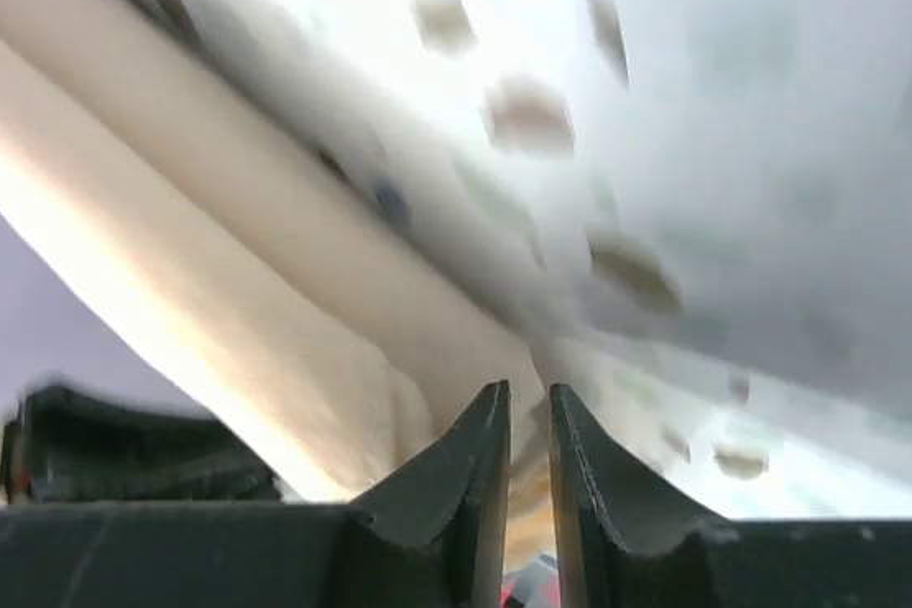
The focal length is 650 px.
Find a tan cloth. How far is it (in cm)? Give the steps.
Position in the image: (252, 281)
Edge pixels: (145, 357), (313, 162)
Size in pixels = sqrt((313 - 145)**2 + (357 - 162)**2) = 257 px
Physical size ~ 5.8 cm
Distance = focal length * physical size / size in pixels = 650 * 5.8 / 257 = 14.7 cm
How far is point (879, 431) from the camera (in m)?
0.122
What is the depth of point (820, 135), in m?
0.080
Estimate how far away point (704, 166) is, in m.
0.096
